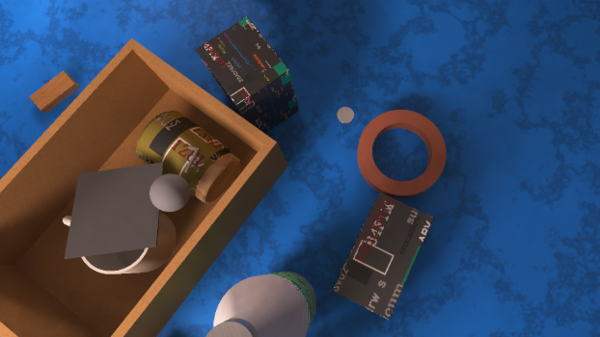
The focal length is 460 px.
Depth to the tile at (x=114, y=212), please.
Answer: It's about 52.1 cm away.
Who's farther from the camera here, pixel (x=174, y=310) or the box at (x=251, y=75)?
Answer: Looks like pixel (x=174, y=310).
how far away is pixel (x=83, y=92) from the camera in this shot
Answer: It's roughly 51.6 cm from the lens.
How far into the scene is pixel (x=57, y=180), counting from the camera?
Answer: The depth is 56.5 cm.
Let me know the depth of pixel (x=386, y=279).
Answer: About 49.3 cm.
